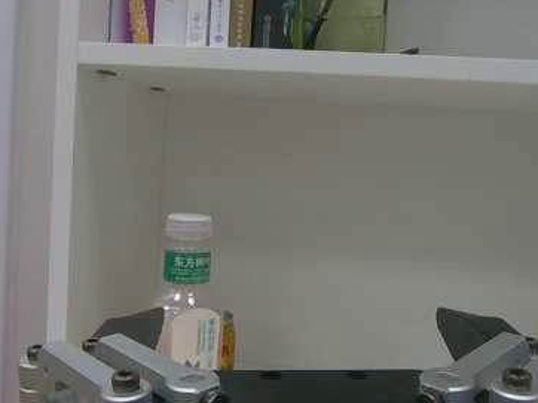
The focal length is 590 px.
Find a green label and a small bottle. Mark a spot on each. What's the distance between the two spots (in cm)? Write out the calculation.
Green label: at (185, 266), depth ≈ 49.9 cm
Small bottle: at (355, 20), depth ≈ 56.1 cm
Difference in the image plane ≈ 27.6 cm
Depth difference = 56.1 − 49.9 = 6.2 cm
Straight-line distance = √(difference in the image plane² + depth difference²) = √(27.6² + 6.2²) = 28.3 cm
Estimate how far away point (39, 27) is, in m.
0.758
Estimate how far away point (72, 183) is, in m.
0.495
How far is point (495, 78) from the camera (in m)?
0.439
